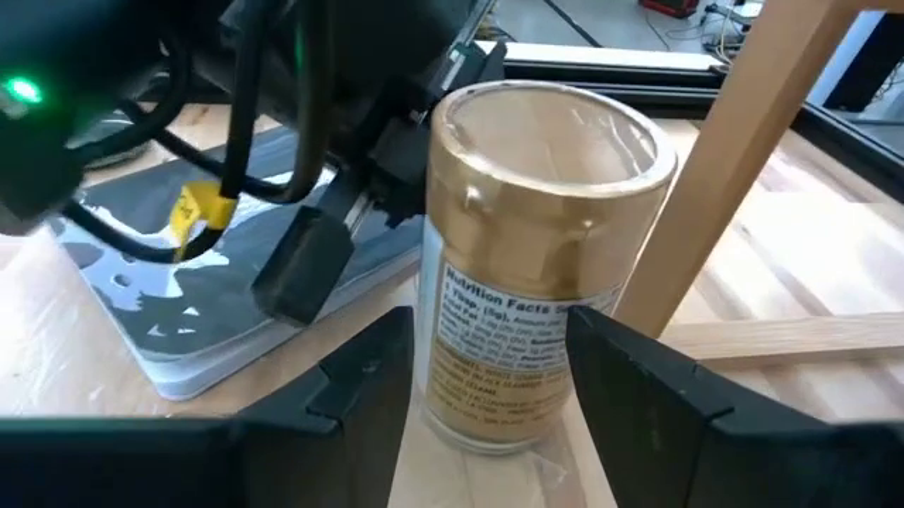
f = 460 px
Is the tan-lidded jar small enough across to fit a 0.9in opening? (Y/N) N
Longest side of the tan-lidded jar — how long in inches? 4.6in
I want to know how far the tan-lidded jar is from the camera. (in inches) 4.3in
